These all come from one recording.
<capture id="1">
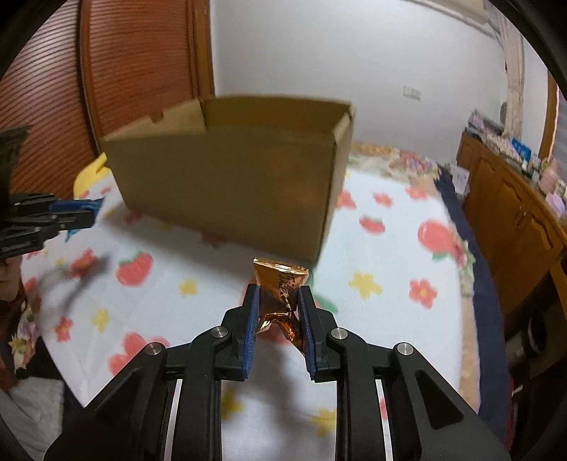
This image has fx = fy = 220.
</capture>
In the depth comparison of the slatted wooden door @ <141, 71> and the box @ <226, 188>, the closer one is the box.
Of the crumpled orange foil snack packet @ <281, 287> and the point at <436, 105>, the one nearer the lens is the crumpled orange foil snack packet @ <281, 287>.
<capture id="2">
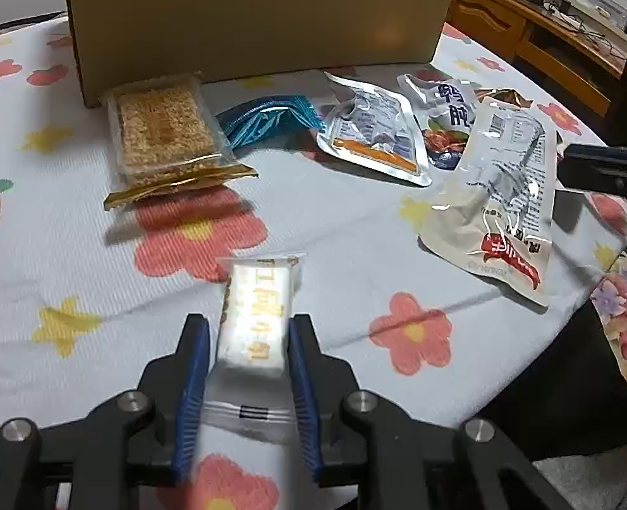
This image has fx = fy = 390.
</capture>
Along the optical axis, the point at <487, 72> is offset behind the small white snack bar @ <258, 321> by 24.1cm.
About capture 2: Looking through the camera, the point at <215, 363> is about 11.1cm away.
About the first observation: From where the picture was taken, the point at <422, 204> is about 29.2cm away.
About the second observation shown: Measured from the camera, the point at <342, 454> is 7.0cm away.
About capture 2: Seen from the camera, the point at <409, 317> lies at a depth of 14.9cm.
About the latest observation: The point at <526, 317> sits 16.0cm from the camera.
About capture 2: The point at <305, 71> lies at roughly 26.6cm from the camera.
